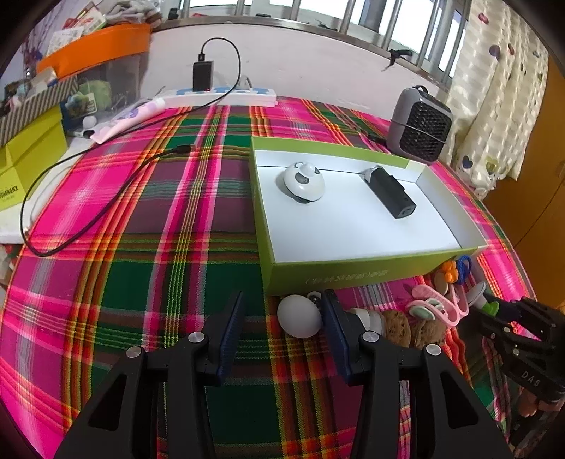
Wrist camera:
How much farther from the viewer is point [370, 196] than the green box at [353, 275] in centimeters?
9.1 cm
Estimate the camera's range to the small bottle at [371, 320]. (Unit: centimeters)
10.4 cm
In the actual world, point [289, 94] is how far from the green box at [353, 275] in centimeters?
55.9 cm
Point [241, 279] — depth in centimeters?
13.6 cm
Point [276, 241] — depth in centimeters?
15.9 cm
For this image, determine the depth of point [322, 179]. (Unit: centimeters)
19.7 cm
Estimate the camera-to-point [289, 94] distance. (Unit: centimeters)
49.7 cm
